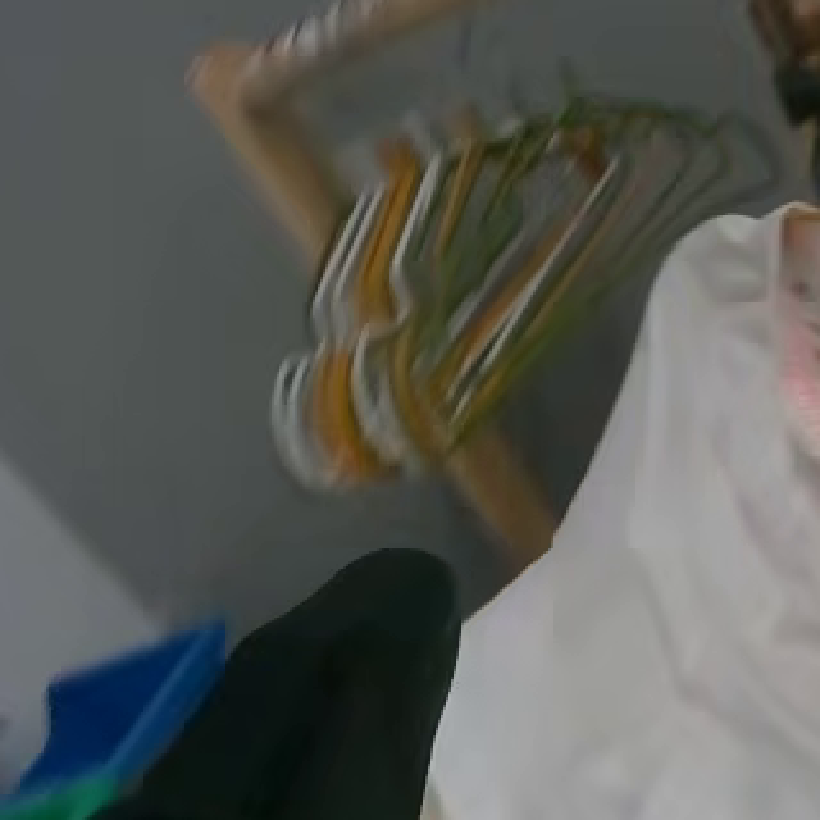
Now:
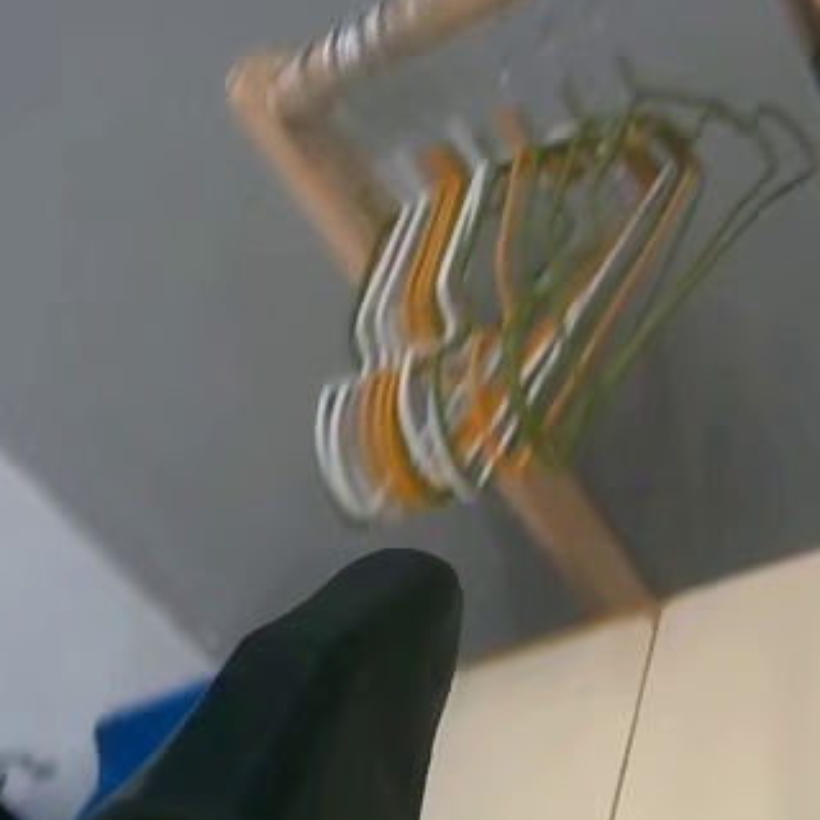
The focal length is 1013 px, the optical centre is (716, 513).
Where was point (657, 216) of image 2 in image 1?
[604, 209]
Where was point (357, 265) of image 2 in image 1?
[315, 249]
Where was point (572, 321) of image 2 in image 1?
[522, 304]
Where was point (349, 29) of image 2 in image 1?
[311, 24]
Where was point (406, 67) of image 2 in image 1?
[365, 62]
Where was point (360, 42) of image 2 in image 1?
[320, 37]
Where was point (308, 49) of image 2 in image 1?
[271, 42]
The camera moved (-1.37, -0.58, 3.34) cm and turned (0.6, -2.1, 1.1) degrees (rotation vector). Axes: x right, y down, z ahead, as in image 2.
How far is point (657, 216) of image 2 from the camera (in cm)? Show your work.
Same point in image 1: (604, 209)
Lens distortion: small
Corrected for the turn = (604, 209) rotated by (-0.6, 2.1, -1.1) degrees = (636, 223)
Shift in x = 636 − 657 = -21 px
Pixels from centre = 636 − 716 = -80 px
Depth = (focal length × move right − pixels from centre × move ahead) / shift = (1013 × (-1.37) − (-80) × 3.34) / (-21) = (-1387.81 − (-267.2)) / (-21) = -1120.61 / (-21) = 53.4 cm
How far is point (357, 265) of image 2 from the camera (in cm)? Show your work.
Same point in image 1: (315, 249)
Lens distortion: small
Corrected for the turn = (315, 249) rotated by (-0.6, 2.1, -1.1) degrees = (354, 271)
Shift in y = 271 − 265 = 6 px, too small to triangulate
Estimated depth ≈ 49.8 cm
